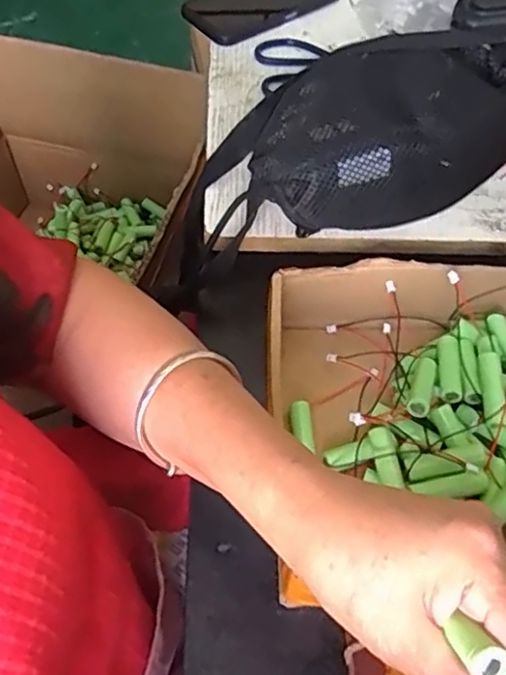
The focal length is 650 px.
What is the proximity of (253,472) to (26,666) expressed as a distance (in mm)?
105

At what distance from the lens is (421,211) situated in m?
0.496

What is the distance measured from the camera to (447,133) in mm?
457

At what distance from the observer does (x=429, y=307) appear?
455 mm

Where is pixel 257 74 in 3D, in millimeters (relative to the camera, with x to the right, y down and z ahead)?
(4, -251, 599)

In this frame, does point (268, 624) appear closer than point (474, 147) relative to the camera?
Yes

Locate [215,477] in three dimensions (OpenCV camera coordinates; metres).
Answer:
(-0.016, 0.061, 0.294)

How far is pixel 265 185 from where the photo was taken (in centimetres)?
45.3

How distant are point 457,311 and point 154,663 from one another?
30.3 cm

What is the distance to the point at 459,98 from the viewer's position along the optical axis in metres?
0.472

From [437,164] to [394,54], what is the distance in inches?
3.99

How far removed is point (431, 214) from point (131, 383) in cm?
29.5

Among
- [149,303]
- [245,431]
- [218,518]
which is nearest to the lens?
[245,431]

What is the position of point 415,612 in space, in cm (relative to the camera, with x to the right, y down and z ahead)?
(5.9, 9.8, 24.0)

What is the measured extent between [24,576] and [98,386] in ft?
0.370

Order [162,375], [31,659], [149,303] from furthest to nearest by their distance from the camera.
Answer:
[149,303] → [162,375] → [31,659]

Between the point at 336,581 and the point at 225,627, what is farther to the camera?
the point at 225,627

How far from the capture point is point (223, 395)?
1.006ft

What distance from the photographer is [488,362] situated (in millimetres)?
427

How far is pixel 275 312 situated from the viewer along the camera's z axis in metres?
0.423

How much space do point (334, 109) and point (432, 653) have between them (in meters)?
0.371

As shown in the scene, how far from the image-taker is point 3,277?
1.029 feet

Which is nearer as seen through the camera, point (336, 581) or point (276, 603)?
point (336, 581)
